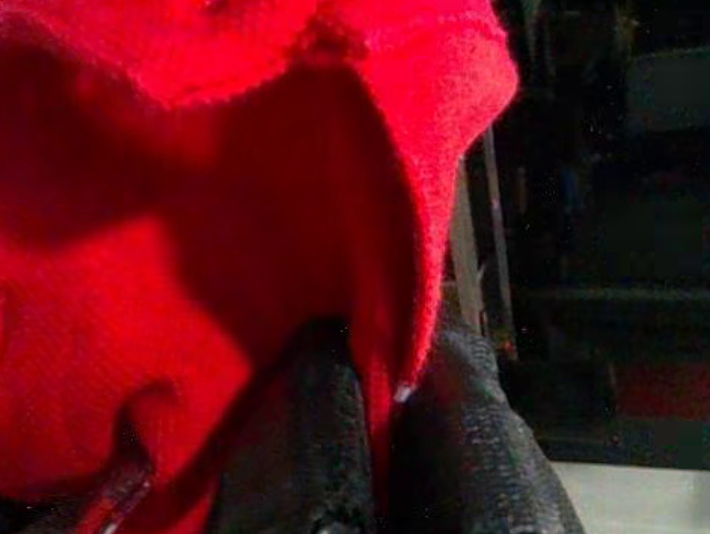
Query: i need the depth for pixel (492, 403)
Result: about 6.5 centimeters
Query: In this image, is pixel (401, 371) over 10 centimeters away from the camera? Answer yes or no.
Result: no
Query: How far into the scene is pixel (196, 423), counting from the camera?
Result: about 9.8 centimeters
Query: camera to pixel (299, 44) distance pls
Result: about 6.1 centimeters
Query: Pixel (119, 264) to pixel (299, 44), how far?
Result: about 4.9 centimeters
